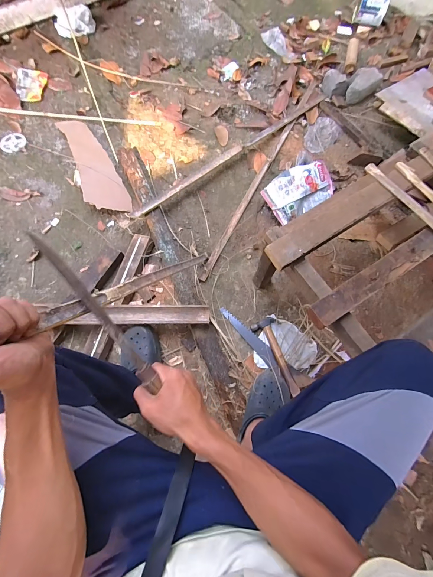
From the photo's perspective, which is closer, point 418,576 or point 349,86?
point 418,576

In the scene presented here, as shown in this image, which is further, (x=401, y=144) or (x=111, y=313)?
(x=401, y=144)

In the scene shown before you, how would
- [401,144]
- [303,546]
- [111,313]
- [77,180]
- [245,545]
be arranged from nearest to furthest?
[303,546] < [245,545] < [111,313] < [77,180] < [401,144]

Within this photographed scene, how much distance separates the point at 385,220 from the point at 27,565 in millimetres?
1186

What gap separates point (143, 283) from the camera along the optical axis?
51.9cm

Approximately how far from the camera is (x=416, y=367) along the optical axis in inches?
15.83

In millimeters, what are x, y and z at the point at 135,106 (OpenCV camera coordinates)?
(-346, -780, 1152)

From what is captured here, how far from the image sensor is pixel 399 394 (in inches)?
15.61

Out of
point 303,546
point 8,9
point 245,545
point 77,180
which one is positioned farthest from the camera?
point 8,9

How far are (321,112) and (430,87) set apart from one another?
1.445 ft

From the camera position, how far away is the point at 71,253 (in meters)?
0.96

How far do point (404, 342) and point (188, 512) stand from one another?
404mm

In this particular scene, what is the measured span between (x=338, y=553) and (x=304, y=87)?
1.50 metres

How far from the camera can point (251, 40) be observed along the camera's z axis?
1.26 m

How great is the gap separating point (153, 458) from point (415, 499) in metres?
0.83

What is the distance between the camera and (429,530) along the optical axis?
0.76 metres

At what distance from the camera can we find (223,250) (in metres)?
0.96

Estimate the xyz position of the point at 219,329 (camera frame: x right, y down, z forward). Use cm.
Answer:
(1.0, 13.2, 86.6)

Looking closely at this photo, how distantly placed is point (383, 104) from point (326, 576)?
1416 millimetres

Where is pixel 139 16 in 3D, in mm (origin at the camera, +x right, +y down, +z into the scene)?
(-384, -1364, 1349)

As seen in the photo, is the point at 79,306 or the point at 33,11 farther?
the point at 33,11

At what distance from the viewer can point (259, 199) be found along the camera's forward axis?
1.03m

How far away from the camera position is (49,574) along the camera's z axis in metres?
0.27
